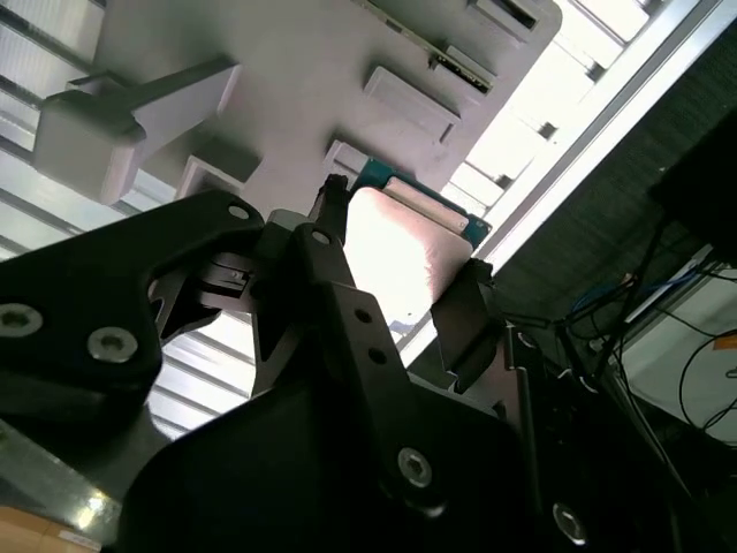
Q: Tell me which of pixel (69, 83) and pixel (533, 226) sits nearer to the lens.
A: Pixel (69, 83).
Q: Tell me which of pixel (249, 111) and pixel (503, 289) sits nearer to the lens.
A: Pixel (249, 111).
Q: Tell me which of pixel (713, 77) and pixel (113, 179) sits nearer to the lens.
A: Pixel (113, 179).
Q: Guess how far pixel (268, 209) is from the lens.
A: 12.2 inches.
